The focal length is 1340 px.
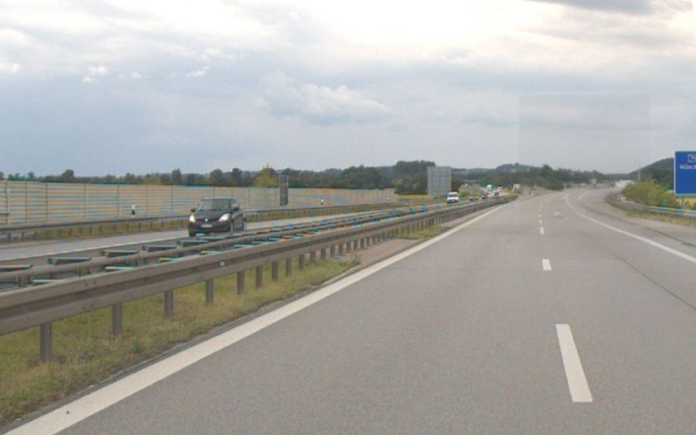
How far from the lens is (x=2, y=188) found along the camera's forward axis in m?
52.7

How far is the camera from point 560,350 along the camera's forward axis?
43.7ft

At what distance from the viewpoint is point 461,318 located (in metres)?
16.7

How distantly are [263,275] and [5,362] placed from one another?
9.62 m

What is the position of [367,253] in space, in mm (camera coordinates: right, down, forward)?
(486, 832, 33378)

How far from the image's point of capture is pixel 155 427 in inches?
356

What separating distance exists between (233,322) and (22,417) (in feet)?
22.3

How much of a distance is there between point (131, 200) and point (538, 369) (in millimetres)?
60612

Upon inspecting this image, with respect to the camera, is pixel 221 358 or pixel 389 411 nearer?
pixel 389 411

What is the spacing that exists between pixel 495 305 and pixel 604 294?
293 centimetres

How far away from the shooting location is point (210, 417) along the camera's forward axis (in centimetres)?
940

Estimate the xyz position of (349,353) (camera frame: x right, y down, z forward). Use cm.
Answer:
(2, 125, 1313)

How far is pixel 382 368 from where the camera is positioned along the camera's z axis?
11914mm

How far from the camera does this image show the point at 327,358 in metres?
12.8

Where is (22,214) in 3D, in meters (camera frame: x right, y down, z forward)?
(-12.52, -0.15, 54.70)

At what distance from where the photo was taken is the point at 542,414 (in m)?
9.40

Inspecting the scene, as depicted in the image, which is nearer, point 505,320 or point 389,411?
point 389,411

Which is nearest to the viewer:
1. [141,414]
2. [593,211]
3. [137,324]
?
[141,414]

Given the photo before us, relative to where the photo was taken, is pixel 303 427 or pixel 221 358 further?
pixel 221 358

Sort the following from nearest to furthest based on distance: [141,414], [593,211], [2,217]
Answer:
[141,414] < [593,211] < [2,217]

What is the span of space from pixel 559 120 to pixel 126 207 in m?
29.2

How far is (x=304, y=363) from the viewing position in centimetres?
1237

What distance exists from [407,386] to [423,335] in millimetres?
3894
